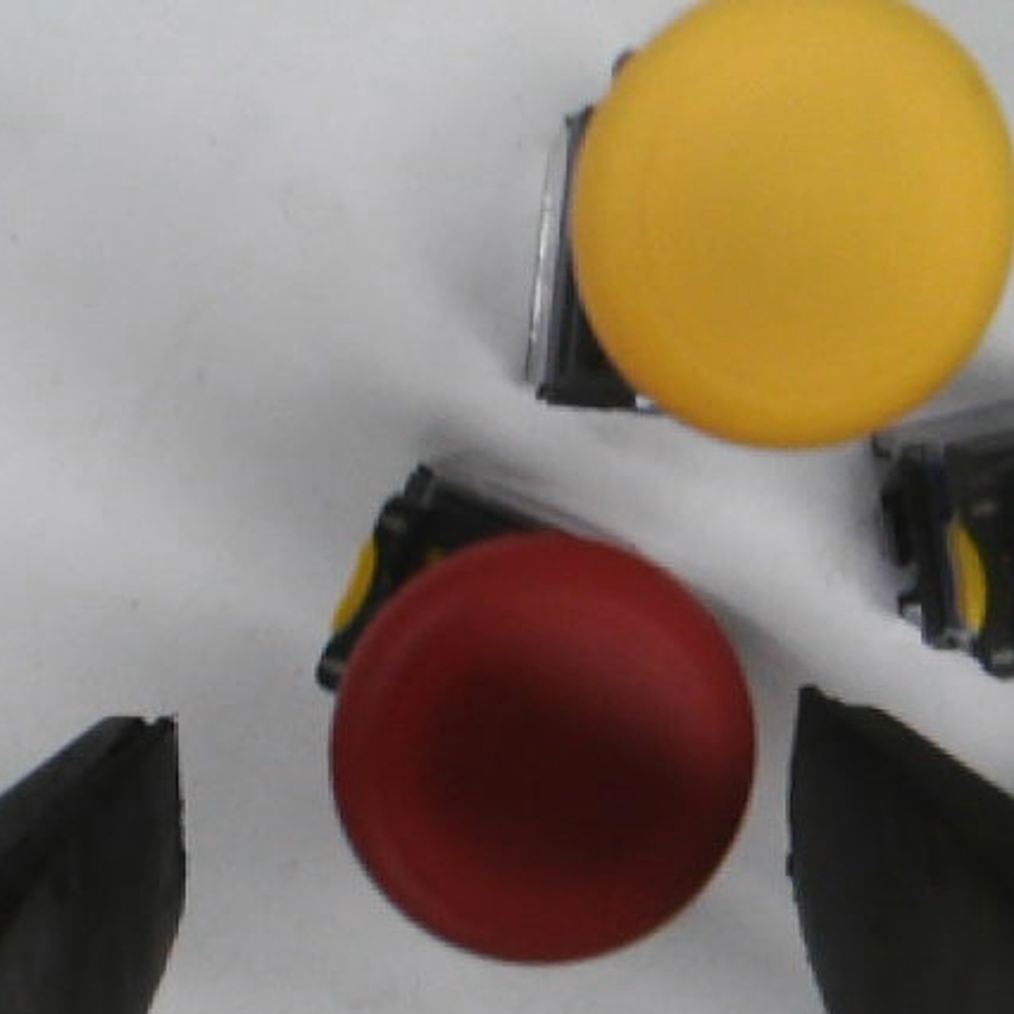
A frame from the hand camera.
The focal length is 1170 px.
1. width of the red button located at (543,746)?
0.038 metres.
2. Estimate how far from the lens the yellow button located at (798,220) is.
0.099 metres.
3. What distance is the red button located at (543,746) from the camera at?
0.103 metres.
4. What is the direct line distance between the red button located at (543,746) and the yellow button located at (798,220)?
0.050 metres.
